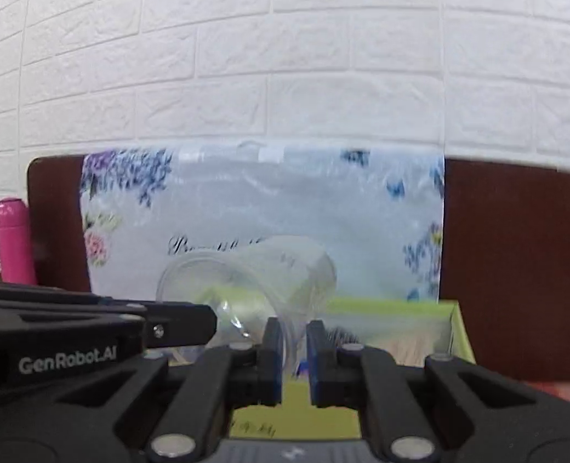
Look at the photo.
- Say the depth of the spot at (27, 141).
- 60.5 cm
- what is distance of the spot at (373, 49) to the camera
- 40.4 cm
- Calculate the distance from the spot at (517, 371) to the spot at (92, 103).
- 67.0 cm
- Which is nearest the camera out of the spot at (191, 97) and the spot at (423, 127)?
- The spot at (423, 127)
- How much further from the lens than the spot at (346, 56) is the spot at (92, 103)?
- 12.4 cm
